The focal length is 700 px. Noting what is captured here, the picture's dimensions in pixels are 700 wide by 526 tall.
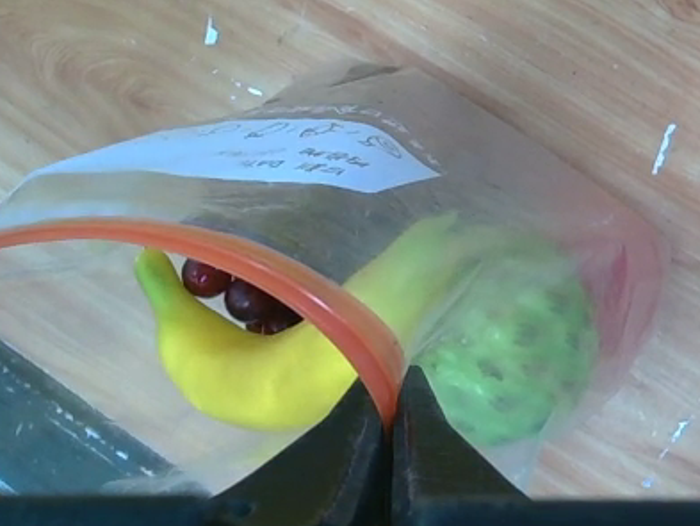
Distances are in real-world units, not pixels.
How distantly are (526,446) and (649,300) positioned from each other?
0.155m

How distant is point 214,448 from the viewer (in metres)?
0.408

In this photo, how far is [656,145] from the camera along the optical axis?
1.099 ft

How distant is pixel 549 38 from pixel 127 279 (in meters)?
0.272

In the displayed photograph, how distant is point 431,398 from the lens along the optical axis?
120 mm

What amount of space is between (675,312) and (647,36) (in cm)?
13.9

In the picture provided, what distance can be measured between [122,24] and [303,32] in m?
0.111

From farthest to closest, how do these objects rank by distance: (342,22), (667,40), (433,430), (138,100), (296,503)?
1. (138,100)
2. (342,22)
3. (667,40)
4. (433,430)
5. (296,503)

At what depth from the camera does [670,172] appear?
333 millimetres

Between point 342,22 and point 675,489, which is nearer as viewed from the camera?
point 675,489

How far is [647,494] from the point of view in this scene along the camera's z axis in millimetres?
339

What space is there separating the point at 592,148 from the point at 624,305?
0.267 ft

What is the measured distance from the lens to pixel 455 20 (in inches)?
14.29

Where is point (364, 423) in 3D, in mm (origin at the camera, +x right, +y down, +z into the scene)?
(2, 25, 107)

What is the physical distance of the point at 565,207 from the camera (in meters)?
0.337

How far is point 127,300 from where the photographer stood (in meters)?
0.421

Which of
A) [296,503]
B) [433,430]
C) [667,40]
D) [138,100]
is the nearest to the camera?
[296,503]

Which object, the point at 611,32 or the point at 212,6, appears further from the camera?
the point at 212,6

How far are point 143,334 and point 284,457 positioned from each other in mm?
344

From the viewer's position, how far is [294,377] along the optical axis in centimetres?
21.9

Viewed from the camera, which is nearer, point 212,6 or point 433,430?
point 433,430

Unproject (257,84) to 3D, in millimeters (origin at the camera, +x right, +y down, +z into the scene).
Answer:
(-50, -98, 395)

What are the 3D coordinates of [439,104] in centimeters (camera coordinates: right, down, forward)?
(4.6, -8.1, 35.4)
